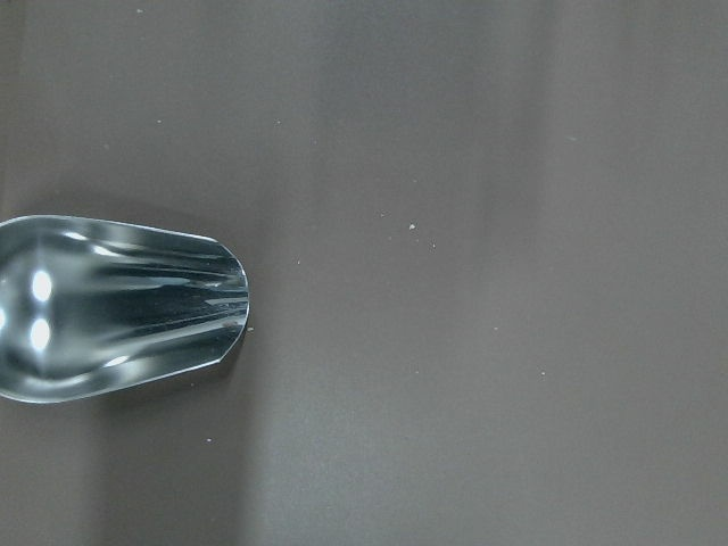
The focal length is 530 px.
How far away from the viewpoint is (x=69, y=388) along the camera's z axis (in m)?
0.283

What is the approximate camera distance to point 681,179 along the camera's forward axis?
1.059 feet

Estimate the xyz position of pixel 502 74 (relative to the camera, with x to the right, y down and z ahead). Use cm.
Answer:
(8.2, -11.8, 31.6)

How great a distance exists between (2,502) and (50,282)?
0.471 feet

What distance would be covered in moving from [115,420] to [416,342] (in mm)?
188

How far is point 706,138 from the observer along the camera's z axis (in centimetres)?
32.2

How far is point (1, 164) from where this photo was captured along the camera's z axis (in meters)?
0.308

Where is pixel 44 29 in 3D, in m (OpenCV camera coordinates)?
(-0.187, -0.142, 0.306)

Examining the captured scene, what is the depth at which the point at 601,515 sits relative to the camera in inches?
13.01

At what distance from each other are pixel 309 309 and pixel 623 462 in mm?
219

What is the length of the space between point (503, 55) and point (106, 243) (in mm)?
255

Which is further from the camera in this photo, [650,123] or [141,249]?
[650,123]

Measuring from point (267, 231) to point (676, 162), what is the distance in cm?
25.3

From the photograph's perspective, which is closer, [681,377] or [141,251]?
[141,251]

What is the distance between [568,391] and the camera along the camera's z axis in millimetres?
326

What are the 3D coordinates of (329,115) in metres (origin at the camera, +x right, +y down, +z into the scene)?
(-0.022, -0.093, 0.313)

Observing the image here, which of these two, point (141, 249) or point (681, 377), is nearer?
point (141, 249)

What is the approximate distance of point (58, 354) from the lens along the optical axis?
0.950 feet

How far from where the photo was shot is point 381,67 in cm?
31.3

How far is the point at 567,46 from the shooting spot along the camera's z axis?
316 millimetres

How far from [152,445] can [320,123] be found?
0.718 feet
